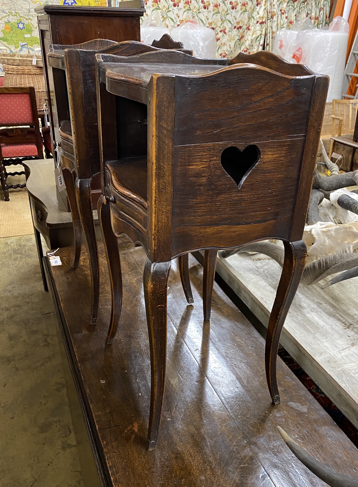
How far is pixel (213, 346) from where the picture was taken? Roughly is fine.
158 centimeters.
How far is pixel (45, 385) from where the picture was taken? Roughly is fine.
189 centimeters.
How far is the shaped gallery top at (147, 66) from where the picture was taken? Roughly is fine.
134 centimeters.
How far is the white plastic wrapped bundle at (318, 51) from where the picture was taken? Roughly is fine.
419 centimeters.
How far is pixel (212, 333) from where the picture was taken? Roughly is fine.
163 centimeters.
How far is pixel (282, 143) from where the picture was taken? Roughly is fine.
117 centimeters.
